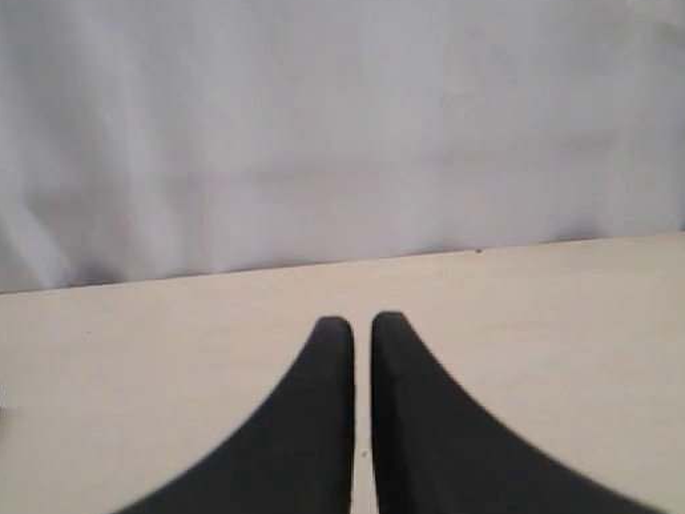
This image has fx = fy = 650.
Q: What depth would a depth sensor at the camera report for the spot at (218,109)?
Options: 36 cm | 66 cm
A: 66 cm
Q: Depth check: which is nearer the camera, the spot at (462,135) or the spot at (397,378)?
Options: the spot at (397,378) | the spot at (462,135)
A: the spot at (397,378)
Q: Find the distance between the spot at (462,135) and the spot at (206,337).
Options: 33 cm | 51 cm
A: 33 cm
